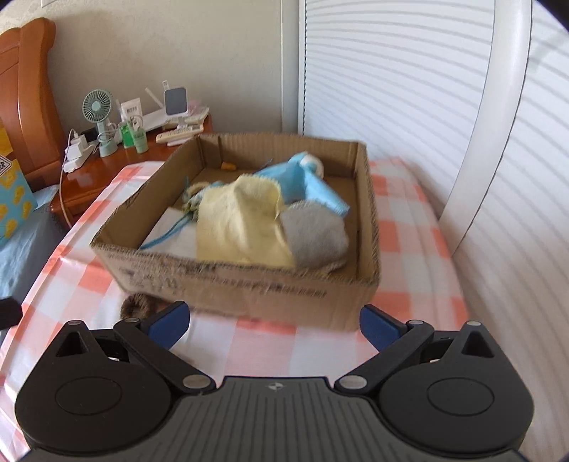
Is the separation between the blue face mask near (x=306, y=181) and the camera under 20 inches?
yep
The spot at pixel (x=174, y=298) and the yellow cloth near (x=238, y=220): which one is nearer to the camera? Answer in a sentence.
The spot at pixel (x=174, y=298) is closer.
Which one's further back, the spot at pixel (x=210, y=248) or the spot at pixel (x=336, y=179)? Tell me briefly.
The spot at pixel (x=336, y=179).
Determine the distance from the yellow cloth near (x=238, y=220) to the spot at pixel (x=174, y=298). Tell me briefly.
Best guess: 4.1 inches.
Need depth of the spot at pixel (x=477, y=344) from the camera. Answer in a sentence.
It's about 2.6 inches away.
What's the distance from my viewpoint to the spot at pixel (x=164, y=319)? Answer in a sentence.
It's about 4.0 inches away.
